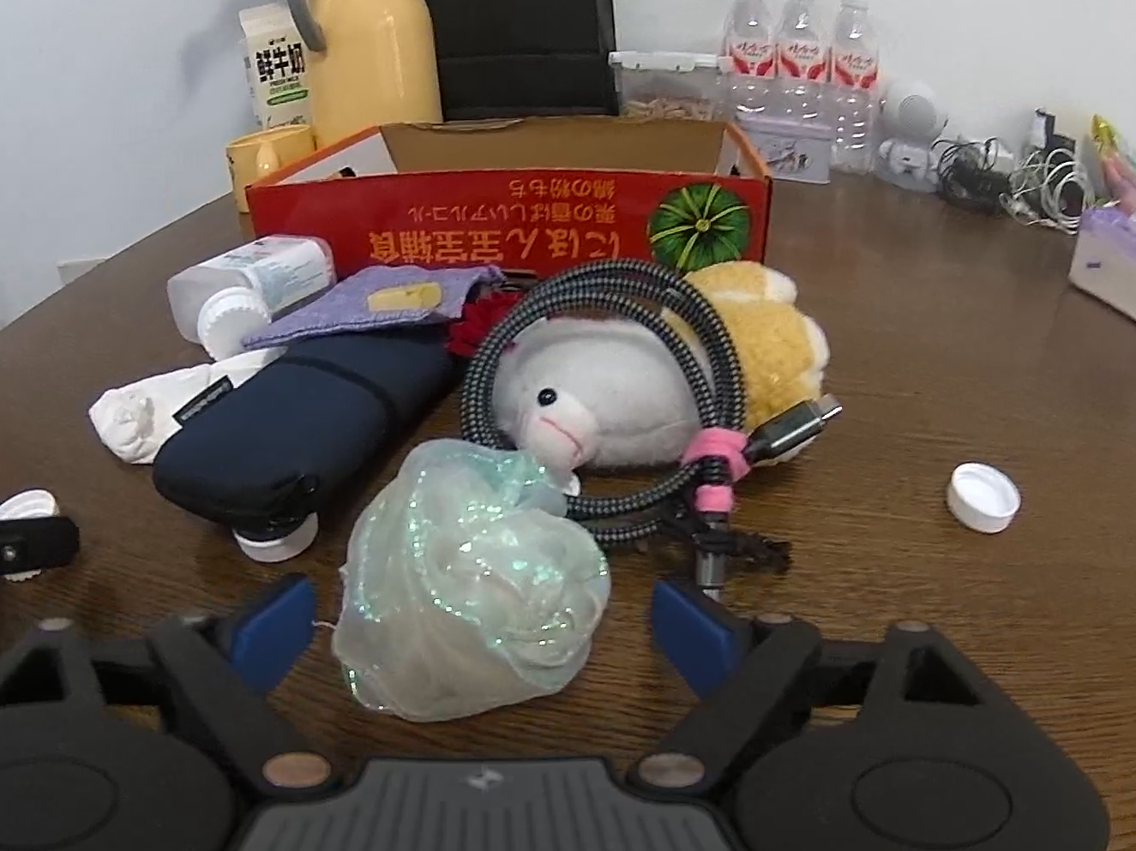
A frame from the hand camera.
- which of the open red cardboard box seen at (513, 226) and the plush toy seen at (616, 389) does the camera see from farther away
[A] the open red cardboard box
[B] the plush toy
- A
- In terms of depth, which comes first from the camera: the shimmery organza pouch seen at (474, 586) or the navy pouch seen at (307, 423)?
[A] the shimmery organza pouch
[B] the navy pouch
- A
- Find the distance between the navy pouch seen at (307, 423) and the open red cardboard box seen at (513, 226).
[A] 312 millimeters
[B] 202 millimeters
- B
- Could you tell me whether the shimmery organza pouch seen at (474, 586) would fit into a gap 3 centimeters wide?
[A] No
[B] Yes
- A
